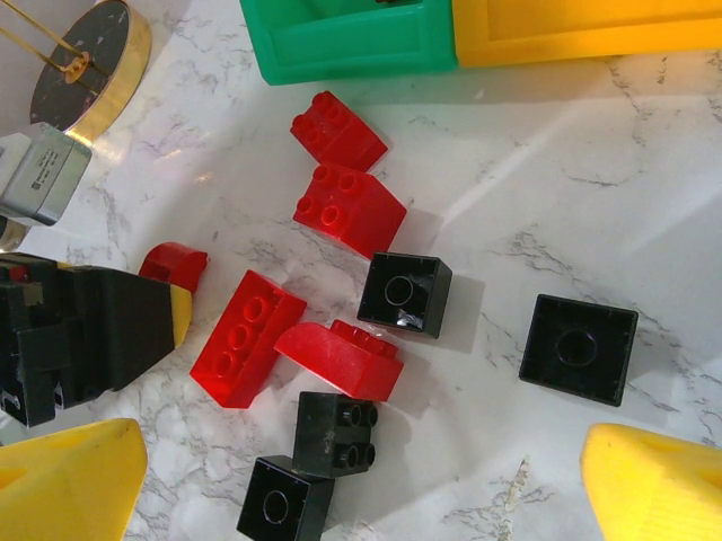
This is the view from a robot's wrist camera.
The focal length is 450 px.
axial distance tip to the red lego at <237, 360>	11.4 cm
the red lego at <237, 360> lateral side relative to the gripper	left
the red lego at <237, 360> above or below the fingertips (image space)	above
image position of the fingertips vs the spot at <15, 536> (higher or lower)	higher
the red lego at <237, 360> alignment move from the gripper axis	left by 6.4 cm, down by 6.0 cm
